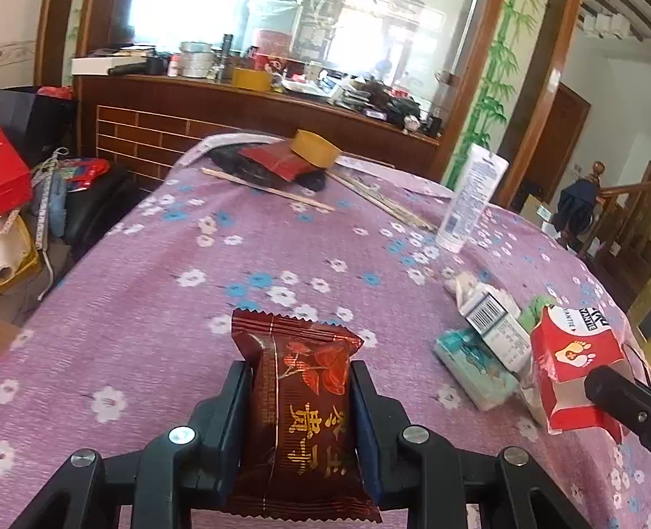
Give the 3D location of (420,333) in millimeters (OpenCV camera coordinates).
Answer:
(91, 64, 306)

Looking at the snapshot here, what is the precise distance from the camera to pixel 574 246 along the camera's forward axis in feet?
8.482

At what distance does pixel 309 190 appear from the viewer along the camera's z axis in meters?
0.510

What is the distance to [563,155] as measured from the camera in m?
3.913

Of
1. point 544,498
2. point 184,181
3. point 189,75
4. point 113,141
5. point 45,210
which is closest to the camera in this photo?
point 544,498

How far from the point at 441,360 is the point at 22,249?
0.792 metres

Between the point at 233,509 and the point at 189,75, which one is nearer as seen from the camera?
the point at 233,509

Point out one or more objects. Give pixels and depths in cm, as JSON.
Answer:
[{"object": "desk", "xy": [170, 302], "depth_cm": 24.6}, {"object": "dark red snack packet", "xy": [302, 412], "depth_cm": 8.8}]

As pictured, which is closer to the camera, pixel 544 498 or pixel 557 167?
pixel 544 498

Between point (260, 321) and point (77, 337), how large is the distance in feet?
0.547

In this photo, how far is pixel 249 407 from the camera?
3.61 inches

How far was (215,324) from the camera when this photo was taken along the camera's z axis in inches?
9.57

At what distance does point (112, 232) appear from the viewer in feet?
0.959

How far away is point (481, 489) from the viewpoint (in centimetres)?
6.1

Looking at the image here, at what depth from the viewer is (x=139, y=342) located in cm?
20.6

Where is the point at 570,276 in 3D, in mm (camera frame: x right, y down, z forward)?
(532, 18, 591)

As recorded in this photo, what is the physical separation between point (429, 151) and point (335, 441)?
3.064 ft

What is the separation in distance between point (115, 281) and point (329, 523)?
0.781 feet
